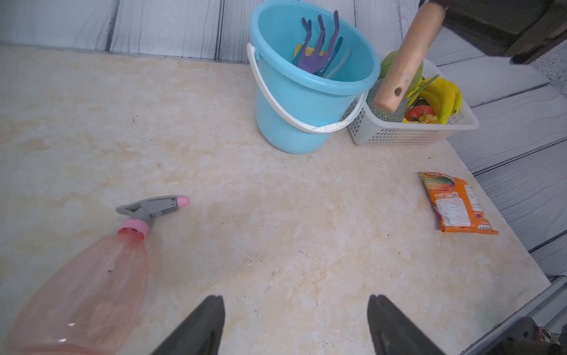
Is the x-value of the pink spray bottle at pixel (79, 316) larger than that of the pink nozzle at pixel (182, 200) in the image? -> no
Would you be wrong to say the pink nozzle is in neither the centre nor the left of the picture? -> yes
To centre the pink spray bottle at pixel (79, 316) in a zoomed-in view, which direction should the view window pan, left or right? -> left
If you crop this photo from the top edge downward, is the pink nozzle the last of the two to be cut away, compared with the pink spray bottle at pixel (79, 316)? -> no
Which of the pink spray bottle at pixel (79, 316) or the pink nozzle would a ball rolled straight from the camera at constant speed take longer to hit, if aimed at each in turn? -> the pink nozzle
